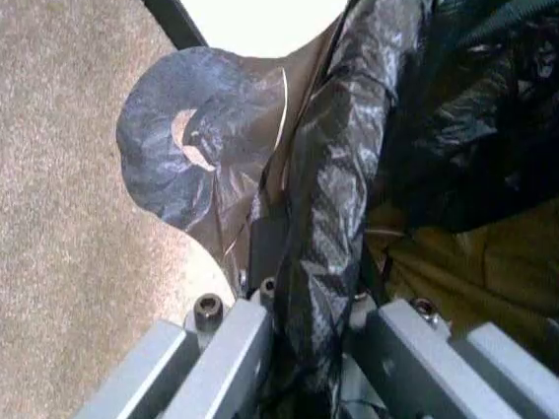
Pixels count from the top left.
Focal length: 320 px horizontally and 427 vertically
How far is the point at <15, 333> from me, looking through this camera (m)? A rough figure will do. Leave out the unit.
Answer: 0.31
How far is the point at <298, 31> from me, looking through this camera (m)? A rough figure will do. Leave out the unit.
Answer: 0.44
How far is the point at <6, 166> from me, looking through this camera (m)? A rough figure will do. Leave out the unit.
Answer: 0.31
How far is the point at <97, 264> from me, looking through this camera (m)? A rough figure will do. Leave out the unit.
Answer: 0.39
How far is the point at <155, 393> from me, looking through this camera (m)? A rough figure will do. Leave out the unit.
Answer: 0.07
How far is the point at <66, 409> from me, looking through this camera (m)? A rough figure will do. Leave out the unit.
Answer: 0.35
